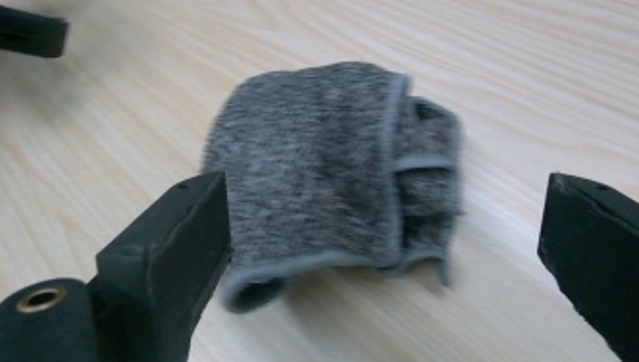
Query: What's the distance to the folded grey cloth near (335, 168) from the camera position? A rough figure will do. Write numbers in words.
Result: Fifteen centimetres.
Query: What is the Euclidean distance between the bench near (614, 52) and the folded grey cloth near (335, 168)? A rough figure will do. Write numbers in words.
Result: Nineteen centimetres.
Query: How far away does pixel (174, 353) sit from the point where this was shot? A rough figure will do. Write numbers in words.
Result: Seven centimetres.
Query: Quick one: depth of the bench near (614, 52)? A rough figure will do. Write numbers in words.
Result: Twenty-two centimetres.
